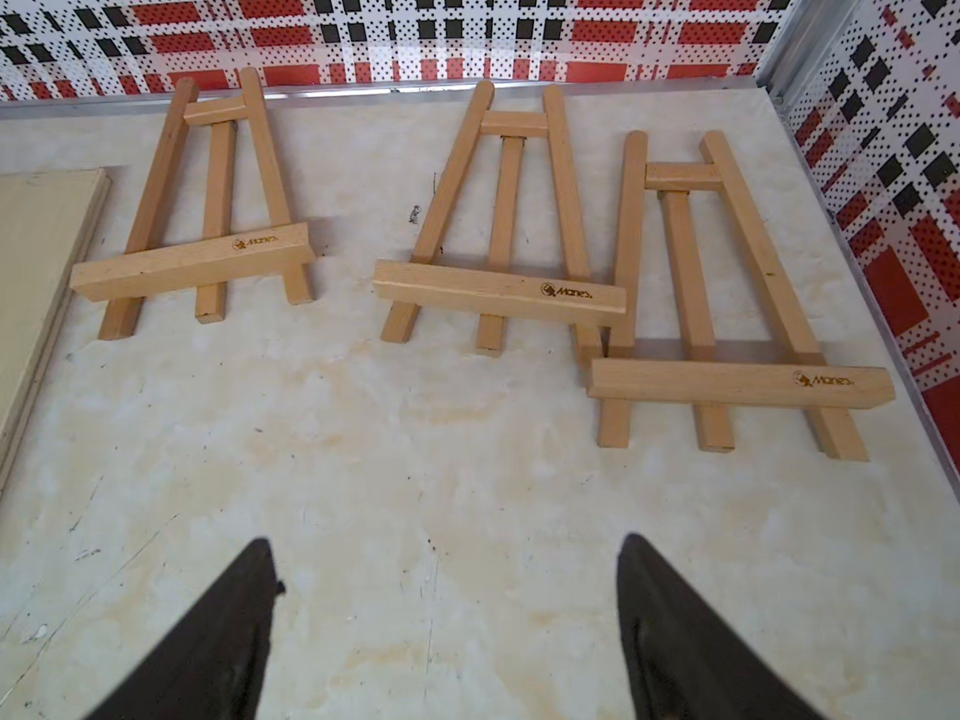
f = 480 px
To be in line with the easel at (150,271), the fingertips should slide 23.7 centimetres left.
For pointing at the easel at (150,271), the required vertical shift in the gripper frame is down.
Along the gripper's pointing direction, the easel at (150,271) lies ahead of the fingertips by 29.3 centimetres.
